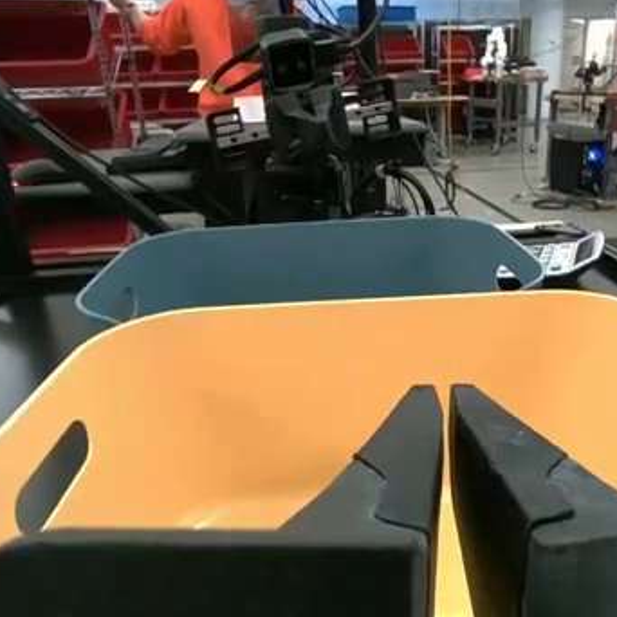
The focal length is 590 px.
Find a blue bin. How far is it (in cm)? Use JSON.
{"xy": [437, 255], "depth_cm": 50.3}
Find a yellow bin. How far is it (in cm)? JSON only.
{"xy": [276, 379], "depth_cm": 32.1}
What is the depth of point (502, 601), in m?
0.071
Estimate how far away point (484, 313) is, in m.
0.320
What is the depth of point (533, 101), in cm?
420.6
